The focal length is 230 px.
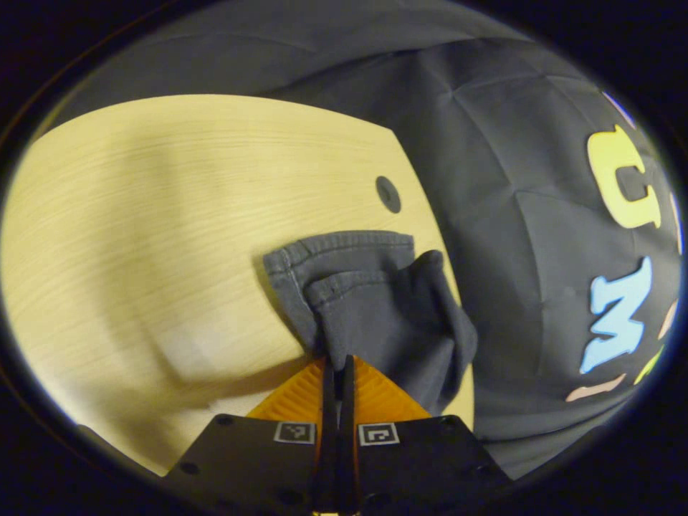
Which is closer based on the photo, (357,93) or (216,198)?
(216,198)

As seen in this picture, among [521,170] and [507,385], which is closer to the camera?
[521,170]

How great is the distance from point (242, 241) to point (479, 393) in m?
0.99

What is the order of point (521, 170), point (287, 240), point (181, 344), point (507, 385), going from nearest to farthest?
point (181, 344), point (287, 240), point (521, 170), point (507, 385)

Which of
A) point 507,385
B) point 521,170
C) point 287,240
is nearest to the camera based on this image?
point 287,240

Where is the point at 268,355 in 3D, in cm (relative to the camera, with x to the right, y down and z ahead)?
(-5.4, 8.0, 14.5)

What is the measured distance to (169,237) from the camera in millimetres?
114

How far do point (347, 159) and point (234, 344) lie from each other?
0.878 ft

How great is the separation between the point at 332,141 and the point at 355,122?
4.60 inches

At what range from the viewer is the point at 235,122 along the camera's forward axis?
0.542 feet

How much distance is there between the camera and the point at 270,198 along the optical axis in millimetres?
178

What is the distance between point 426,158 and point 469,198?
7.56 inches

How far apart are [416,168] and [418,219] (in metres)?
0.35

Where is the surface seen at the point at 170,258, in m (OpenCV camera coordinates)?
(-0.108, 0.000, 0.114)

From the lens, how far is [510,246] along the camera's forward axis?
50.4 cm

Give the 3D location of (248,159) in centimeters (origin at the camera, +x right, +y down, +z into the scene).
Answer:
(-8.2, -9.7, 16.9)

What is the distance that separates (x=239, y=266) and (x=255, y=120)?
0.17 m

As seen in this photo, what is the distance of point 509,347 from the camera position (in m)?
0.53

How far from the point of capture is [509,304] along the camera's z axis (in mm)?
522

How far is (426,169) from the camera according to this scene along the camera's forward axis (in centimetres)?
60.9

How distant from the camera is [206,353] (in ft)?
0.39

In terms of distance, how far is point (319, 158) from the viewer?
23.5 centimetres

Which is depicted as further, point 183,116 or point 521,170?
point 521,170
